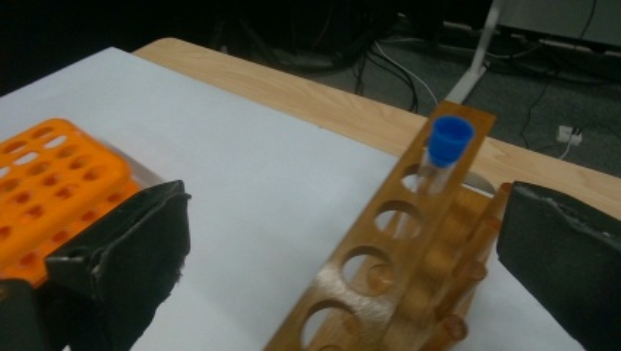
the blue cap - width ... 1.3 centimetres
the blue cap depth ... 13.4 centimetres
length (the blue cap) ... 2.2 centimetres
